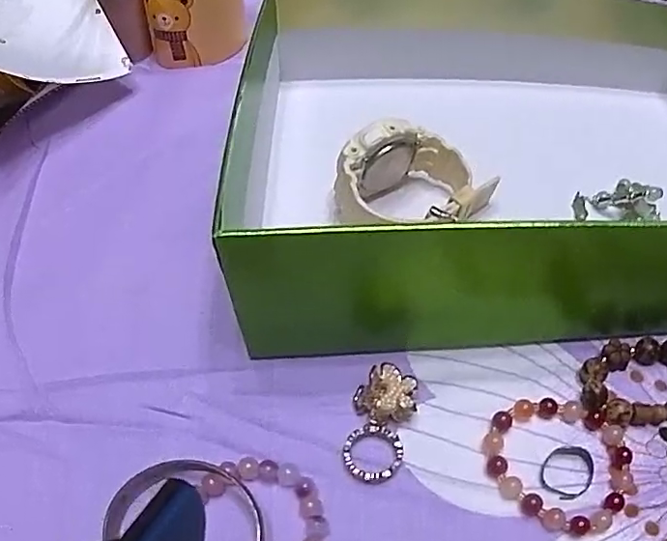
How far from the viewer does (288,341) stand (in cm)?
23.0

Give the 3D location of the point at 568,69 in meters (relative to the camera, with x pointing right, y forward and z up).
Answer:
(0.149, 0.353, 0.136)

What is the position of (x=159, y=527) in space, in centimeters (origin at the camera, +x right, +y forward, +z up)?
(-3.2, 9.4, -4.4)

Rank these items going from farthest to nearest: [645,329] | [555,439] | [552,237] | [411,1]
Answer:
[411,1] > [645,329] > [555,439] > [552,237]

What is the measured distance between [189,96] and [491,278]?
250 millimetres

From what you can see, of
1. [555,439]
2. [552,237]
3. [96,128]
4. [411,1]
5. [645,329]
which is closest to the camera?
[552,237]

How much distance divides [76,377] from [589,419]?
0.701ft

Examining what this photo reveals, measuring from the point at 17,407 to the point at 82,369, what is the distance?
0.116ft

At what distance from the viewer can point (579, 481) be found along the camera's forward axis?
0.198 meters

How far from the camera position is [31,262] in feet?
0.922

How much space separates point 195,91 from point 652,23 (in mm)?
298

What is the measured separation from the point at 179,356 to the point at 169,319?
0.067 feet

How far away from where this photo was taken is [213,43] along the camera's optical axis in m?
0.382

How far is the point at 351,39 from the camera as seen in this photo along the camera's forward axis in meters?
0.343

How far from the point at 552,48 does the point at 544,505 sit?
0.918 ft

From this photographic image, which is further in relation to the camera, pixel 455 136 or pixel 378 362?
pixel 455 136

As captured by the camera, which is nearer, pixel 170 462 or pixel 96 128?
pixel 170 462

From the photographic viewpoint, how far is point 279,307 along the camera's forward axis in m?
0.214

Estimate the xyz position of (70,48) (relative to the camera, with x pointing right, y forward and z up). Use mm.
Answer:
(-178, 346, 145)

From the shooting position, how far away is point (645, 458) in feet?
0.661

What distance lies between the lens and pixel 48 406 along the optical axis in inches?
9.01

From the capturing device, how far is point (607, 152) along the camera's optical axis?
31.8 cm
